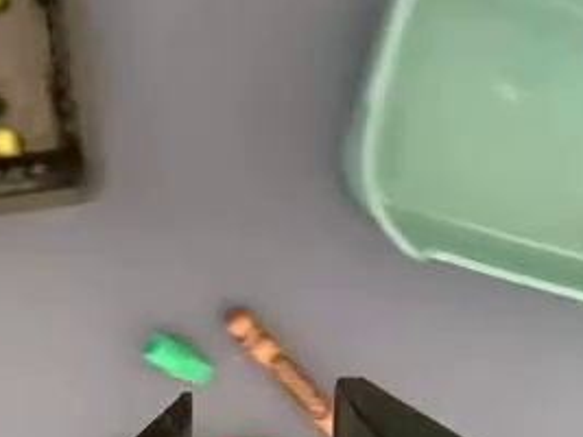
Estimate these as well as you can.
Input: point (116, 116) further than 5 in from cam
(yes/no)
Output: yes
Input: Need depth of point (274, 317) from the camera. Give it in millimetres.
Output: about 239 mm
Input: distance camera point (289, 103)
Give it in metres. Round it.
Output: about 0.23 m
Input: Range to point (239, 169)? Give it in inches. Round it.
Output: about 9 in
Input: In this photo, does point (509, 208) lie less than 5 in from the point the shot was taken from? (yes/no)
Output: no
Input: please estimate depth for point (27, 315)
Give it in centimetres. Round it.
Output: about 22 cm
